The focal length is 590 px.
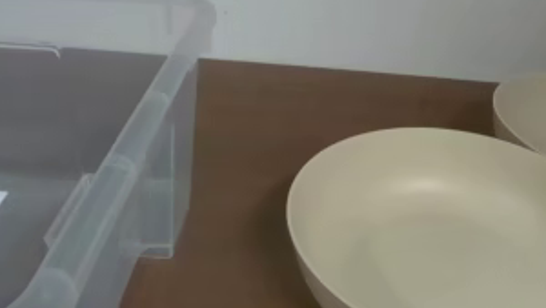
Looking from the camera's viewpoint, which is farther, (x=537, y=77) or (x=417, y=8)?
(x=417, y=8)

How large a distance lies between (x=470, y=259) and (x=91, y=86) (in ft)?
0.869

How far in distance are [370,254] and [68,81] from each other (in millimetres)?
221

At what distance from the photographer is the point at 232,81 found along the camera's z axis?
0.580 m

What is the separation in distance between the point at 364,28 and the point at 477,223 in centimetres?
27.3

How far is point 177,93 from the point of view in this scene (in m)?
0.270

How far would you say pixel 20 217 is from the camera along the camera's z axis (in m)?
0.391

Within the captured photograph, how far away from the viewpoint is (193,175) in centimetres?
43.8

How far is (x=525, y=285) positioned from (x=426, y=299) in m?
0.064

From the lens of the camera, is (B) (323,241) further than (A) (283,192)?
No

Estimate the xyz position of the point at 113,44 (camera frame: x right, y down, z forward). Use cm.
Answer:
(-9.7, -6.8, 37.8)

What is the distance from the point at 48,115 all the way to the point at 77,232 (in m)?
0.251

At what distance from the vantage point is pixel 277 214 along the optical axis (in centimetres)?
40.2

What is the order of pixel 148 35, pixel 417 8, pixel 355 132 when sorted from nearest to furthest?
pixel 148 35 → pixel 355 132 → pixel 417 8

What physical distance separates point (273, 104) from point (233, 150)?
0.086 meters

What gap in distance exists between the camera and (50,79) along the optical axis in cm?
39.3

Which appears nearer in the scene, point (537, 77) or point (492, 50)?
point (537, 77)

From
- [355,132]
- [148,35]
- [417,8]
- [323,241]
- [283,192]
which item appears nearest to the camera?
[323,241]

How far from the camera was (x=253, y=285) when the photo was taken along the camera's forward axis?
13.63 inches

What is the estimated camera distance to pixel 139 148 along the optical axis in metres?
0.219

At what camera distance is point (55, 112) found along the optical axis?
1.327 ft

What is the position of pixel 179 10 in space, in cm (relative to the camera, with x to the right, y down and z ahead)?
(-5.5, -8.7, 36.2)

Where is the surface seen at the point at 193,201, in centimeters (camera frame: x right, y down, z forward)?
(-5.2, 3.2, 41.2)
